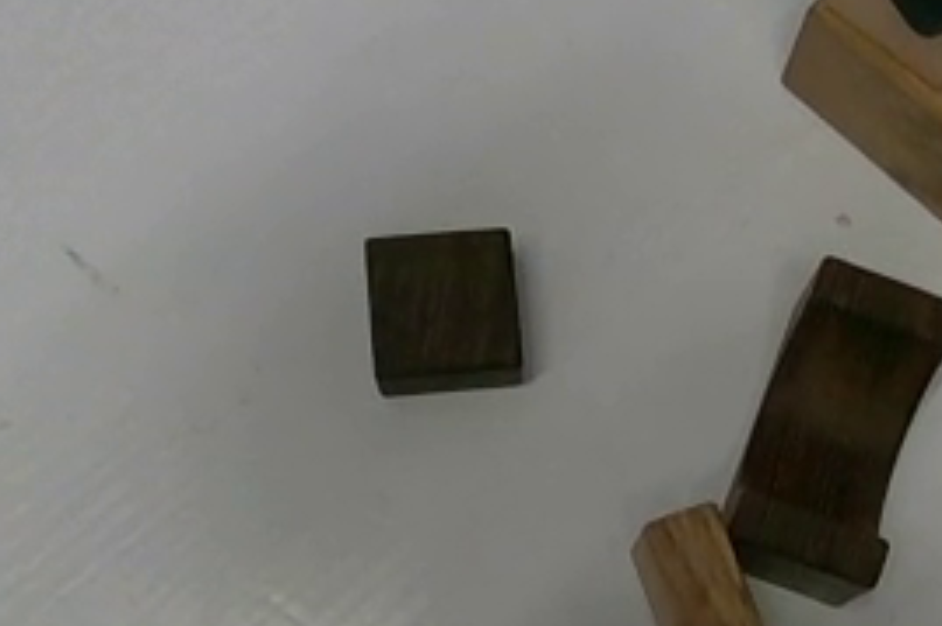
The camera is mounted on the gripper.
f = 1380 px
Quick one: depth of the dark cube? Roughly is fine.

Approximately 28cm.

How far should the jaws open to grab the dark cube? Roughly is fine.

3cm wide.

